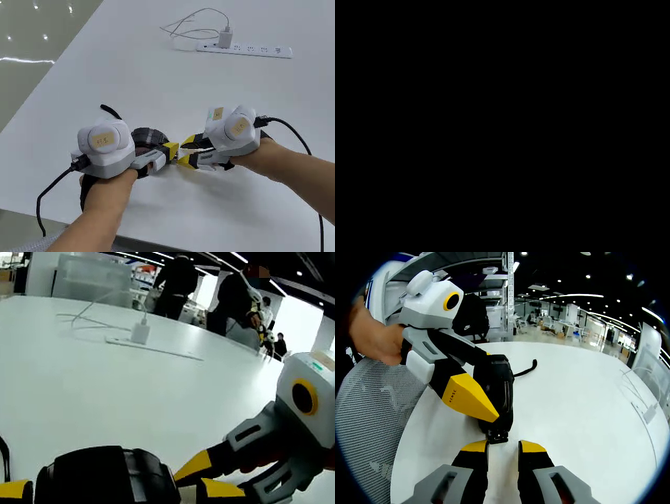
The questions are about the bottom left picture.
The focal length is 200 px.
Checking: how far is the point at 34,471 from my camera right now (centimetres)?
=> Around 13.2 cm
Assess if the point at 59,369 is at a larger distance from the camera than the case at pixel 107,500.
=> Yes
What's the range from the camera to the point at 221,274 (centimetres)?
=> Around 558.8 cm
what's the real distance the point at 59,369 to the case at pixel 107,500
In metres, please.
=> Around 0.287 m
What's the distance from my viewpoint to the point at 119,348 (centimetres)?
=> Around 46.9 cm
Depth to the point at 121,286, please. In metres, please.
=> Around 1.048 m
